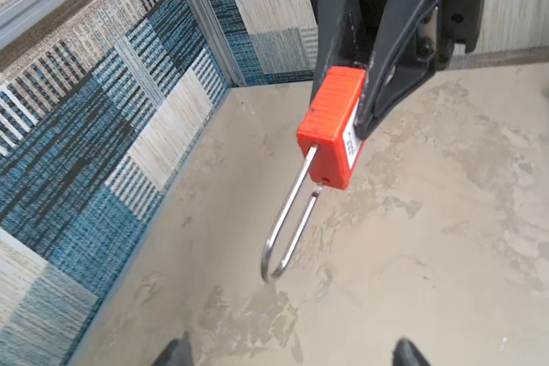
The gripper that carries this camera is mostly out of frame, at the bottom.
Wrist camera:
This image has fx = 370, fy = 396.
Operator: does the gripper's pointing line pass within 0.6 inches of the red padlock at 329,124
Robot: no
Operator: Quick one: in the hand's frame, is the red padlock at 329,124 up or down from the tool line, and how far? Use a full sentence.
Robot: In the end effector's frame, the vertical correction needed to align with the red padlock at 329,124 is 0.9 inches up.
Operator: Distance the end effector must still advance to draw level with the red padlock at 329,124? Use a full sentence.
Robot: Along the tool axis, the red padlock at 329,124 sits beyond the tool tip by 3.7 inches.
